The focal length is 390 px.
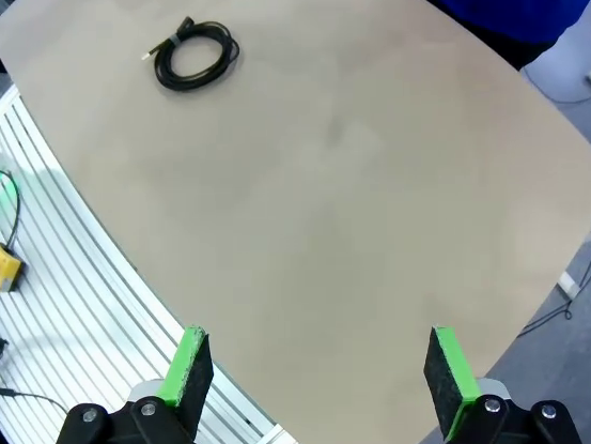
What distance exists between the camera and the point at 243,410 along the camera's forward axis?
568 millimetres

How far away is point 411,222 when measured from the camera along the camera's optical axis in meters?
0.47

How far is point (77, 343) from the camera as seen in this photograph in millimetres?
612

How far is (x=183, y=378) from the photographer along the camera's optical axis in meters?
0.11

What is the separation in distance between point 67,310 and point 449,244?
2.159 ft

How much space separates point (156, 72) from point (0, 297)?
0.58 m

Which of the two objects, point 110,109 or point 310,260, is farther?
point 110,109

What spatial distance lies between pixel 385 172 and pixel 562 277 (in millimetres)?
1259

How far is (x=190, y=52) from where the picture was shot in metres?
0.55

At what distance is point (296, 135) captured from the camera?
1.648ft

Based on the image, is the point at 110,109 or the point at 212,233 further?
the point at 110,109

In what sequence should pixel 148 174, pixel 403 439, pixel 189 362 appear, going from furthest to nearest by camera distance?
pixel 148 174
pixel 403 439
pixel 189 362

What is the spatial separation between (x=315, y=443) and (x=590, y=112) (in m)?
1.93

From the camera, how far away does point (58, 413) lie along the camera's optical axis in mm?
583

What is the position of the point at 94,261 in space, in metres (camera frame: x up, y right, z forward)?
(-0.068, -0.369, 0.642)

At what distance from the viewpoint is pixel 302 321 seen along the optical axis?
1.475ft

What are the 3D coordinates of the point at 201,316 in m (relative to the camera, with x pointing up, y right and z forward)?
(-0.115, -0.117, 0.460)
